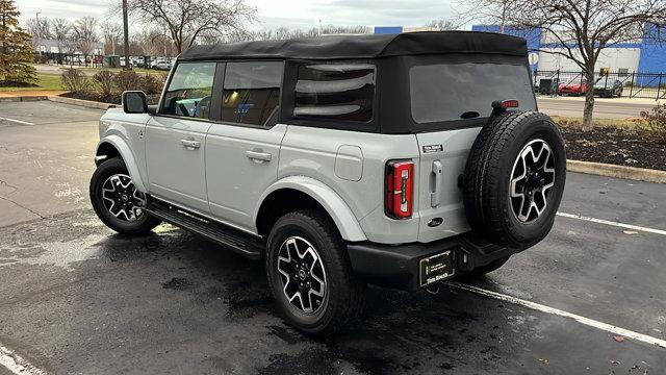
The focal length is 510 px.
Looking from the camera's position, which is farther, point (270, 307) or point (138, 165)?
point (138, 165)

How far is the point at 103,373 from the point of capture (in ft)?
9.72

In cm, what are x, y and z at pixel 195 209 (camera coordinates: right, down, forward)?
(-118, 19, 440)

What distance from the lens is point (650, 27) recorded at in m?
11.0

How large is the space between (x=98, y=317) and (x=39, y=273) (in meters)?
1.17

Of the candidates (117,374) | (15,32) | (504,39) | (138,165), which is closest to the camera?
(117,374)

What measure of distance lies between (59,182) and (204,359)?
5.69m

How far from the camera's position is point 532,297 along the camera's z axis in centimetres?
404

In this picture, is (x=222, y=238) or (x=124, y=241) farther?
(x=124, y=241)

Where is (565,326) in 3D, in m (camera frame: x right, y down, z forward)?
(1.62, 0.97, 3.58)

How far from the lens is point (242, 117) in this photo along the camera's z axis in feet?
12.6

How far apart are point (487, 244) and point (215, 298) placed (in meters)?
2.07

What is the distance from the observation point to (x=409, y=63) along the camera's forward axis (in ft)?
9.77

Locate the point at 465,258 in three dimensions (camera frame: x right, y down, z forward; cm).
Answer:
(82, 44, 317)

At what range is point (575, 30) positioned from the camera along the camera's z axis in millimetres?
11055

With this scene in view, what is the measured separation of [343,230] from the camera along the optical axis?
3.01 meters

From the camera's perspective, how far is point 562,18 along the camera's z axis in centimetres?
1082

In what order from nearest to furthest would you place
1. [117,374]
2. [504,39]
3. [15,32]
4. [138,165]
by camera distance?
1. [117,374]
2. [504,39]
3. [138,165]
4. [15,32]

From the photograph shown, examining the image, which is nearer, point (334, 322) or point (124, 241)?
point (334, 322)

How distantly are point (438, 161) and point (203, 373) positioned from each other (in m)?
1.83

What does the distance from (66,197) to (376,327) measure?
518cm

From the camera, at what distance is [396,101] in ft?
9.55

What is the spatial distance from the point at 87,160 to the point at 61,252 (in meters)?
4.87
